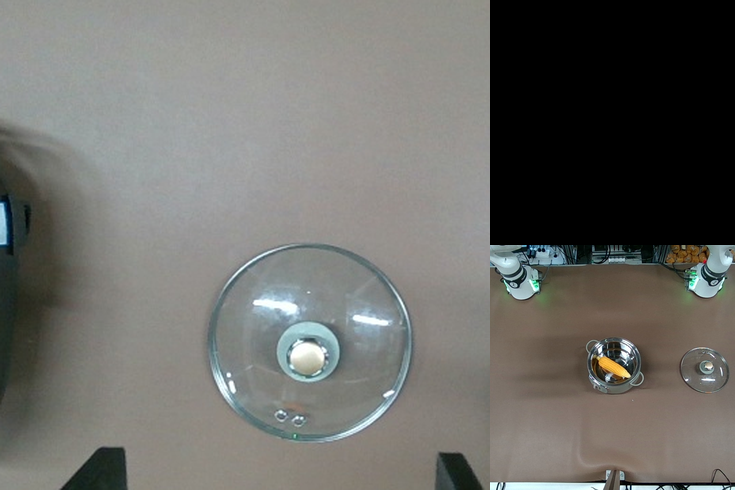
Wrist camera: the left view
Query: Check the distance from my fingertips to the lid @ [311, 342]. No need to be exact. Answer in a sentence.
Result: The straight-line distance between the gripper tips and the lid @ [311, 342] is 41 centimeters.
